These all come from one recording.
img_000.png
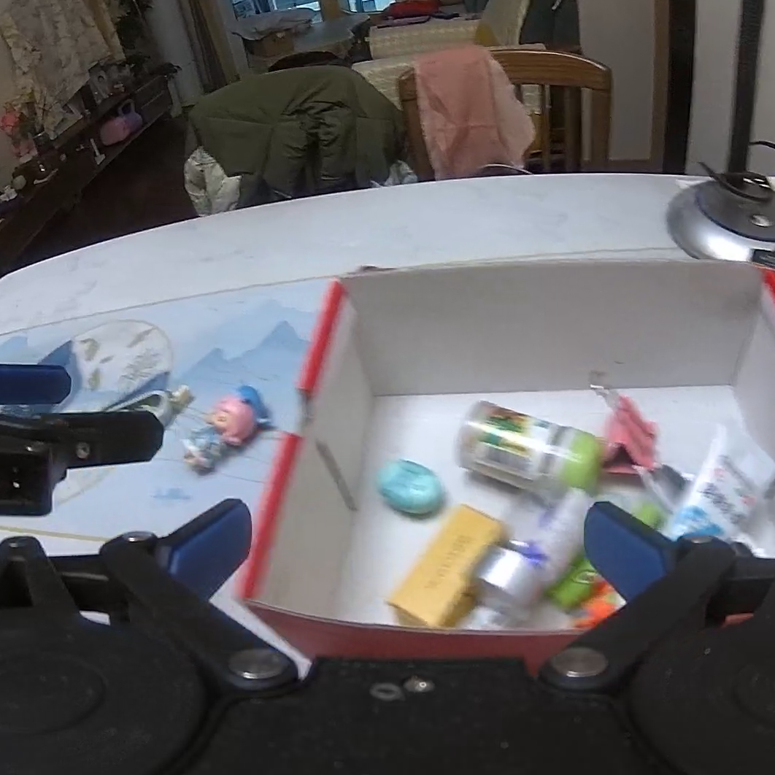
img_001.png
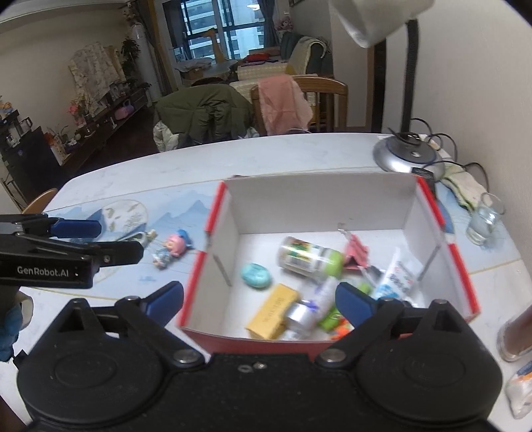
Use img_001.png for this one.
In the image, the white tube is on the right.
